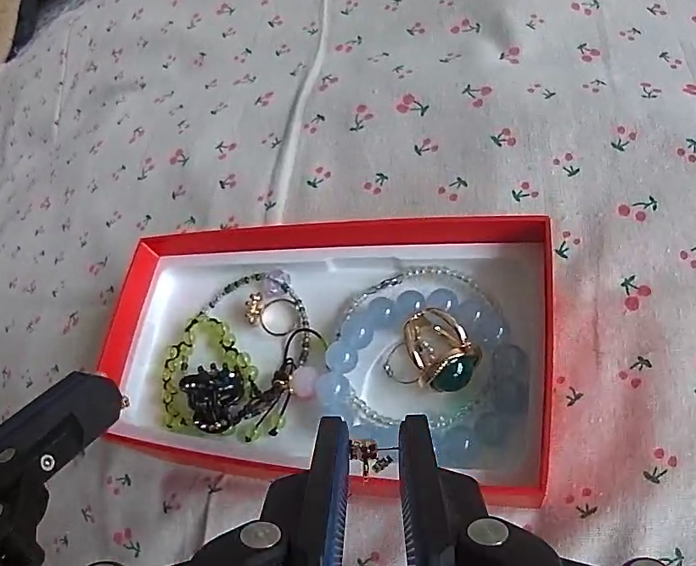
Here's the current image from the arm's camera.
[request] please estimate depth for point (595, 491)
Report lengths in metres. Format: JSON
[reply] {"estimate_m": 0.17}
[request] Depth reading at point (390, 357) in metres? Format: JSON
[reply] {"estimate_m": 0.19}
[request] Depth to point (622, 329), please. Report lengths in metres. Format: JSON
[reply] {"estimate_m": 0.19}
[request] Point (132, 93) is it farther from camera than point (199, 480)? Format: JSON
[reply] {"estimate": true}
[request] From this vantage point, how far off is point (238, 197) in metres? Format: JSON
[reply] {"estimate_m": 0.29}
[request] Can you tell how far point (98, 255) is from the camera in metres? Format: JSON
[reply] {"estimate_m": 0.33}
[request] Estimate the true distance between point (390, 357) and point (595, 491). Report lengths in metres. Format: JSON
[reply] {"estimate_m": 0.09}
